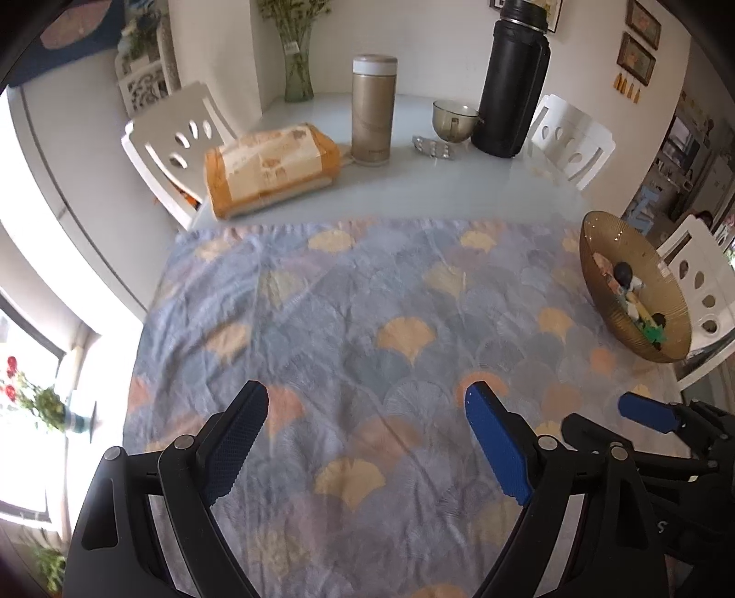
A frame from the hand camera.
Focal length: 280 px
The spot at pixel (458,374) closer than the spot at pixel (223,180)? (yes/no)
Answer:
Yes
The spot at pixel (213,277) closer than the spot at pixel (347,381)? (yes/no)
Answer:
No
The spot at pixel (173,238) closer than the spot at pixel (424,184)? (yes/no)
Answer:
No
How far does the camera sit from the spot at pixel (255,313)? No need to be exact.
Answer:
Approx. 11 in
